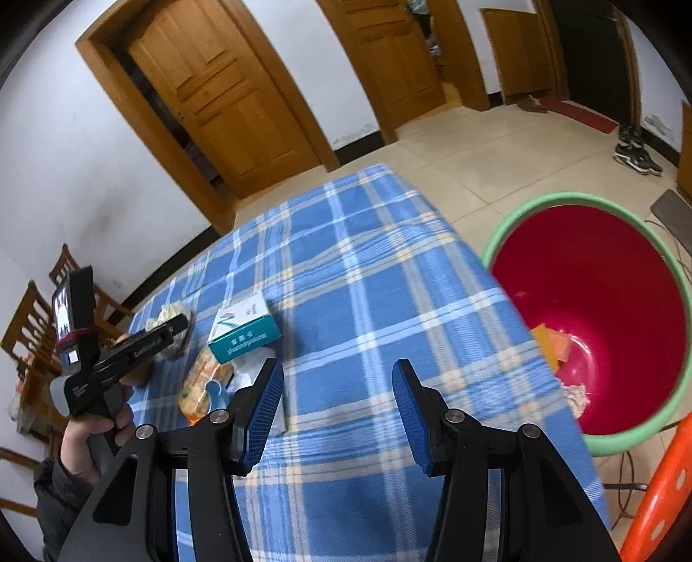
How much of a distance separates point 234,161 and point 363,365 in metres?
2.099

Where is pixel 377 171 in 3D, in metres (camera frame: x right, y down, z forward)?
(0.049, -0.163, 0.323)

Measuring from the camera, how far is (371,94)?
1.347 metres

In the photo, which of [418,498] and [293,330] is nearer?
[418,498]

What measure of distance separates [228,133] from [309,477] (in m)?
2.100

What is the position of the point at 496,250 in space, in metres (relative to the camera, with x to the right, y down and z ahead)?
(0.147, -0.042, 0.218)

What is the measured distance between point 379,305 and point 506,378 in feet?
0.352

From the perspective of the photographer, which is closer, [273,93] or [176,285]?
[176,285]

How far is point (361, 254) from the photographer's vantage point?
0.243 meters

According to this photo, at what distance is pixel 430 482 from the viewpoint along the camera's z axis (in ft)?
0.381

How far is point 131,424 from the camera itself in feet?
0.557

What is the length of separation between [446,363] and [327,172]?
177.4cm

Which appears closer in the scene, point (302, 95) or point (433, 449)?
point (433, 449)

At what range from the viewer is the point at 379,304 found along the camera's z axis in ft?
0.670

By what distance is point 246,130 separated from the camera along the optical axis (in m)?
1.571

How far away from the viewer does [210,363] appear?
0.215m

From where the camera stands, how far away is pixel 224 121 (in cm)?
149.6
